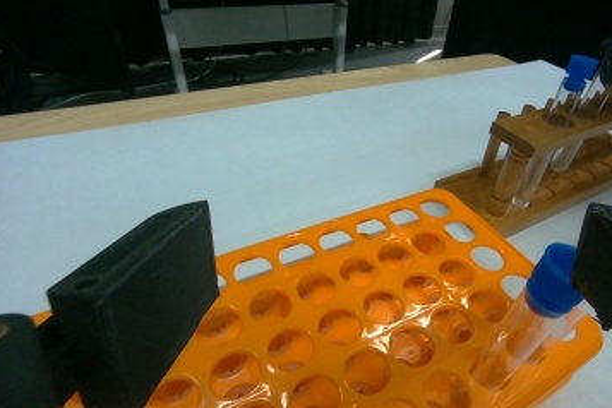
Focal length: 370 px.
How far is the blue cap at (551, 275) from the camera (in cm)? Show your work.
True span: about 2.1 cm
Endpoints: (547, 248), (557, 316)
Span in the image = sqrt((557 - 547)^2 + (316 - 248)^2) = 69 px
Depth = focal length * true span / span in the image = 370 * 2.1 / 69 = 11.3 cm
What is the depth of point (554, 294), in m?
0.11
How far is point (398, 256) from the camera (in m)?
0.20
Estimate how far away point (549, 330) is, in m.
0.12
